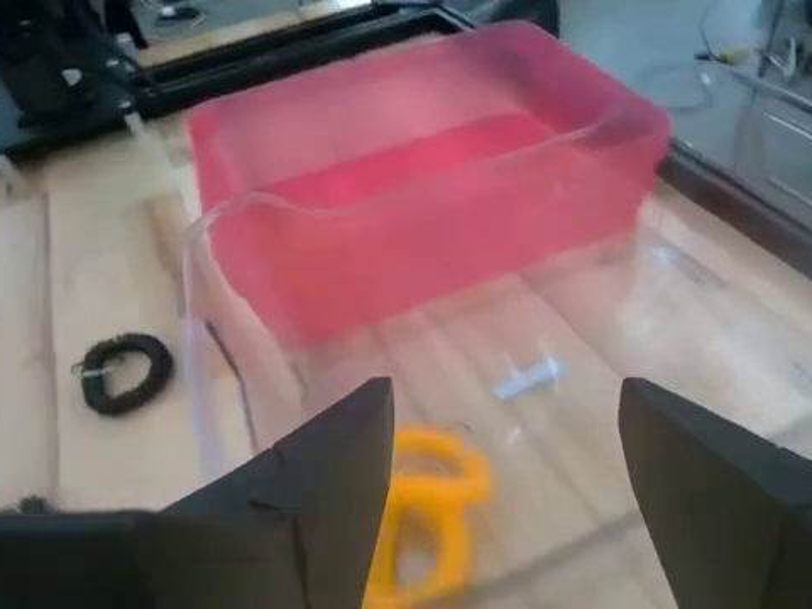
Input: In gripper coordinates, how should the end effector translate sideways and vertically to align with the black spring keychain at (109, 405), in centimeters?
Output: 19.0 centimeters left; 8.8 centimeters down
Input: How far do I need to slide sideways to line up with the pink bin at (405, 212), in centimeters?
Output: 3.6 centimeters left
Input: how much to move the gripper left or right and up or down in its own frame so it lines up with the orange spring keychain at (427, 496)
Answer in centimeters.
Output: 2.3 centimeters left; 8.6 centimeters down
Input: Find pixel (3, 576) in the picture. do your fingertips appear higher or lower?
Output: higher
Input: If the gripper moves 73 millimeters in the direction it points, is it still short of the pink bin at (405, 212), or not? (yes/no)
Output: yes
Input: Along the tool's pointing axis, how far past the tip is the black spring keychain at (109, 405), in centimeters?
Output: 14.7 centimeters
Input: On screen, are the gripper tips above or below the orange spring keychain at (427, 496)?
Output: above
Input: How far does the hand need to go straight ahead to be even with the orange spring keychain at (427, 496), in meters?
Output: 0.075 meters
